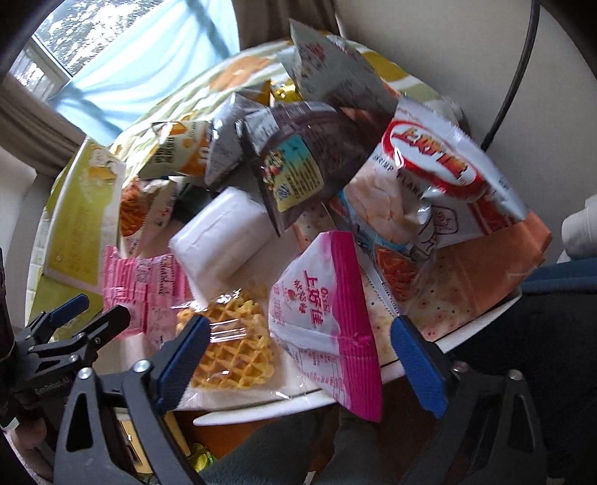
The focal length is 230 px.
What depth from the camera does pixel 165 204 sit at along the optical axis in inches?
8.41

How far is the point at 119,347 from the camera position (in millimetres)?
218

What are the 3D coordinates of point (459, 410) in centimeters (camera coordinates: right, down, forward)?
(4.9, 4.8, 4.4)

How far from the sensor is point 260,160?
6.32 inches

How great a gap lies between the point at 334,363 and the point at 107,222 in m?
0.358

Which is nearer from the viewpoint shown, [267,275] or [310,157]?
[310,157]

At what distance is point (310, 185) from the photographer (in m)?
0.143

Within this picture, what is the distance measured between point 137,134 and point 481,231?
1257 millimetres

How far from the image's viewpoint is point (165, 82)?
0.929 meters

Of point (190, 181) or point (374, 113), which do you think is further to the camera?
point (190, 181)

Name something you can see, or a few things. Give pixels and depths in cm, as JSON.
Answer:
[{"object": "dark bag", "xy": [302, 164], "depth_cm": 14.0}, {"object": "pink-and-white bag", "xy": [328, 321], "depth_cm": 11.1}, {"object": "shrimp bag", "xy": [425, 194], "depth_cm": 10.3}, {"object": "waffle", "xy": [235, 343], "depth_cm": 16.0}]

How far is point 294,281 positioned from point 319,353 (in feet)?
0.144

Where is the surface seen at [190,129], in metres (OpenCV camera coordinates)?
(-0.133, -0.153, 0.228)

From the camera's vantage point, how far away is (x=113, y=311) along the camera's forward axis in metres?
0.119

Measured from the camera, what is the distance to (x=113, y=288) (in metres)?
0.169

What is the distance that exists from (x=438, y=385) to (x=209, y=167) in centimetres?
24.8

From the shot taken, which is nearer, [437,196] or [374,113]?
[437,196]

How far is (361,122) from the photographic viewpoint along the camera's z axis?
153mm
